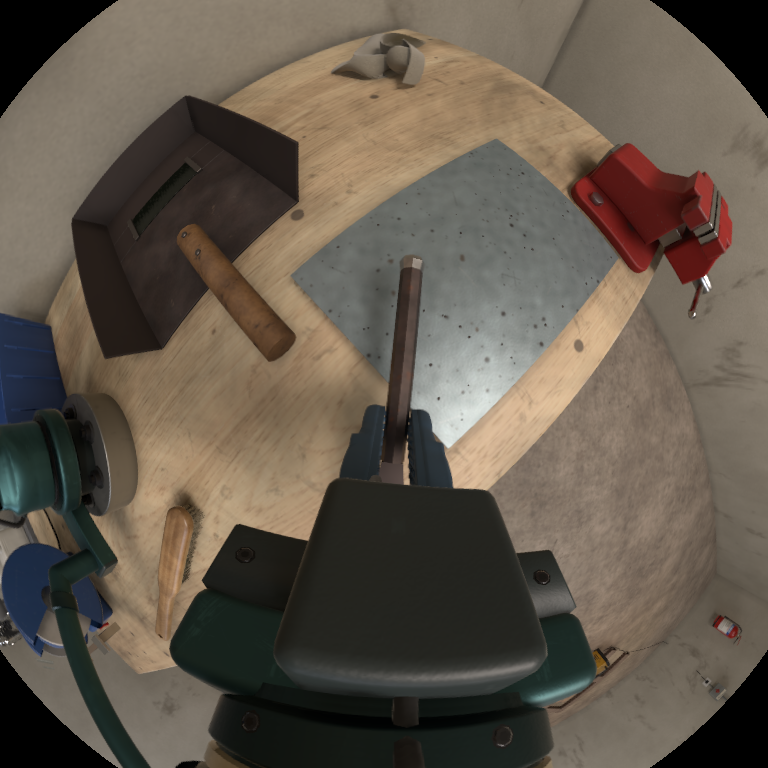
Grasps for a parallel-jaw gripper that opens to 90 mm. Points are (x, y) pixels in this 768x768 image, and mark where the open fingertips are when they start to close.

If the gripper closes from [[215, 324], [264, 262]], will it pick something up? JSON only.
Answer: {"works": true}

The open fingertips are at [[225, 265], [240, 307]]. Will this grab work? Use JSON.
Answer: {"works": false, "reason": "too_narrow"}

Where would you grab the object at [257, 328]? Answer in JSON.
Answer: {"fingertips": [[214, 305], [251, 265]]}

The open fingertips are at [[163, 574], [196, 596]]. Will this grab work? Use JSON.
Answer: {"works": true}

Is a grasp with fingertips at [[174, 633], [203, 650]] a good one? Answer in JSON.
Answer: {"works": false, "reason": "slips"}

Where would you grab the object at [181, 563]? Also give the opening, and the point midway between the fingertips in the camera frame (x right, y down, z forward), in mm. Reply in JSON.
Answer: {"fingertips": [[156, 559], [203, 596]], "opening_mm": 74, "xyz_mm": [-240, 227, 212]}

